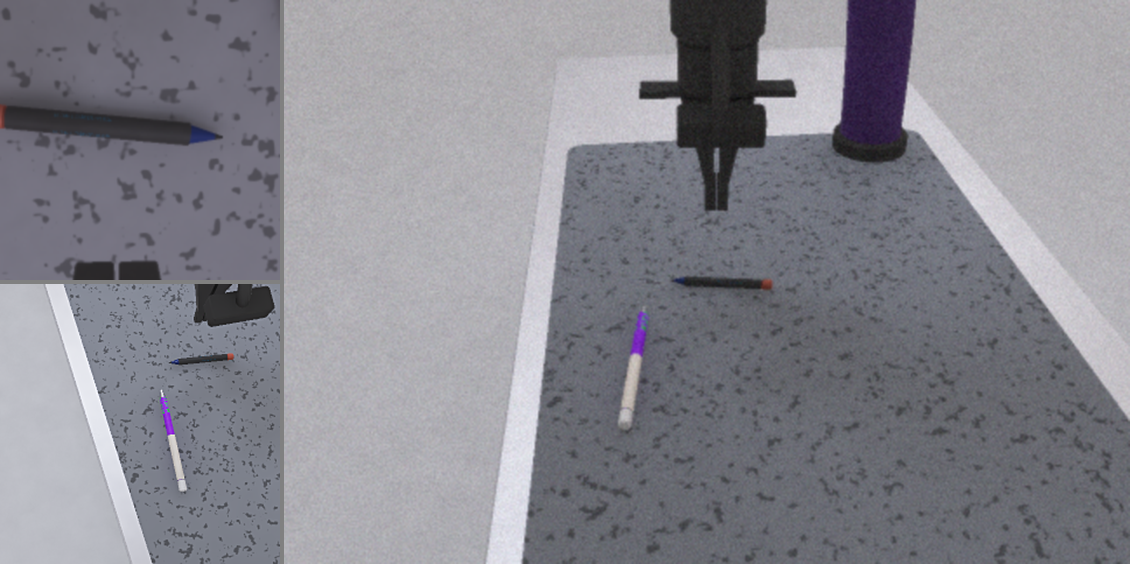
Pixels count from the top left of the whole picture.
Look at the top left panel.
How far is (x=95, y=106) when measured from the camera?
167 millimetres

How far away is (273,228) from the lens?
18.7 centimetres

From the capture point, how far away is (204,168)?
0.178 metres

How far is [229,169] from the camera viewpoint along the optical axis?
0.586 feet

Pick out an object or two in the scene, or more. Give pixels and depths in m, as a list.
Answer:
- pen [93, 125]: 0.160 m
